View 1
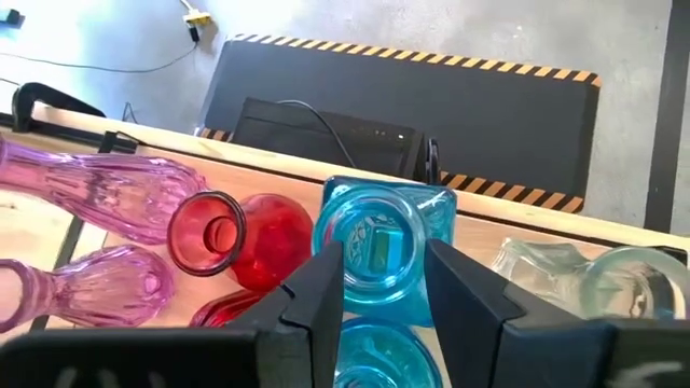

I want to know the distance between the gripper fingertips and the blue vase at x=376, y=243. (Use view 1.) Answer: 2.6cm.
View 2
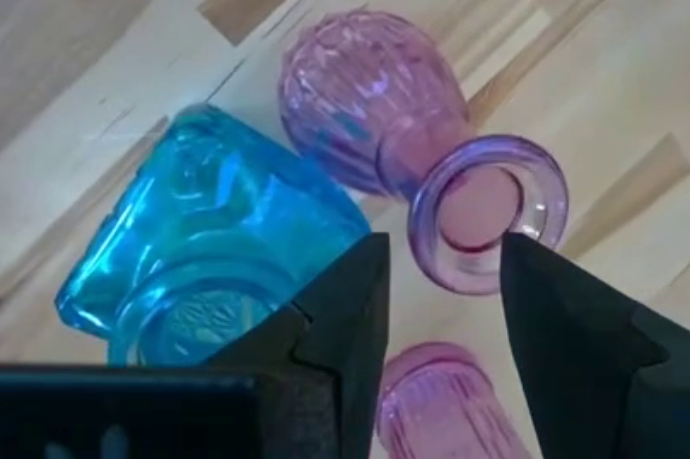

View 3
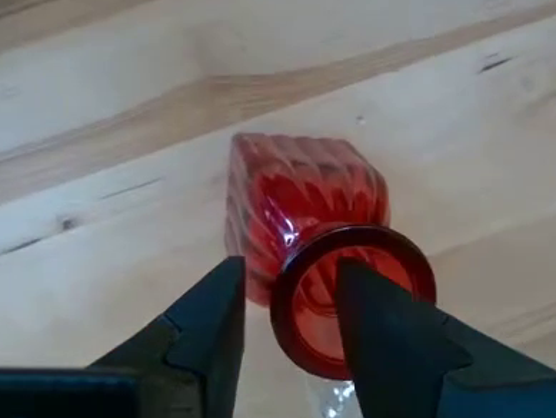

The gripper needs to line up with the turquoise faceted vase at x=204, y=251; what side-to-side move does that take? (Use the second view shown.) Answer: 5.9cm to the left.
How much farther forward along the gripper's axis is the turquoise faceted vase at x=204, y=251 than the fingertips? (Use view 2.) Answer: 2.3cm.
